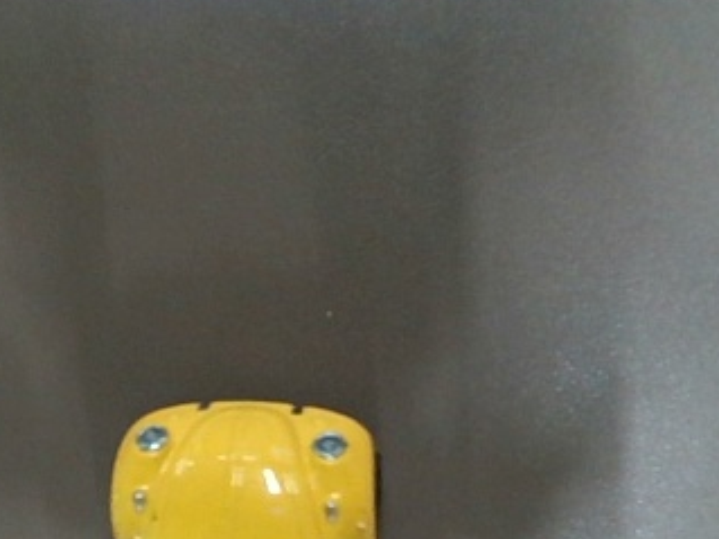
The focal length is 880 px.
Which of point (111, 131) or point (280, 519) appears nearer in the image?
point (280, 519)

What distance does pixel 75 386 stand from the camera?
0.528 ft

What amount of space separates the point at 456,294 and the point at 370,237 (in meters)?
0.018

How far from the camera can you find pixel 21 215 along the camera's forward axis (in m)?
0.160

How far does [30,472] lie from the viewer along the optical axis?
0.164m

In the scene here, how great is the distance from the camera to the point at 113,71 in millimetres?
157

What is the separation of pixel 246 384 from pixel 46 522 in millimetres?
51

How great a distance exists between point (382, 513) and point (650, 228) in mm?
68

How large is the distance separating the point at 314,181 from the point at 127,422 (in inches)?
2.24

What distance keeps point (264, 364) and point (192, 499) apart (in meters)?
0.029

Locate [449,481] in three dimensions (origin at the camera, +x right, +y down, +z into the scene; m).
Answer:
(0.016, 0.038, 0.156)

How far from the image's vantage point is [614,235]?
0.151 metres

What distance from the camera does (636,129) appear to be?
5.90 inches

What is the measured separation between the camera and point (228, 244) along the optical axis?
15.6 cm

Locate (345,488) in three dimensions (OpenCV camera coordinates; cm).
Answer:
(-0.2, 3.6, 14.2)

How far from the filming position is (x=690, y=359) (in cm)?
15.2

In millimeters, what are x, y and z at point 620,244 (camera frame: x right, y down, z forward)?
(44, -4, 151)

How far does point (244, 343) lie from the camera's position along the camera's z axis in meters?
0.156

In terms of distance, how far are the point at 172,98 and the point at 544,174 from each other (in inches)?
2.59
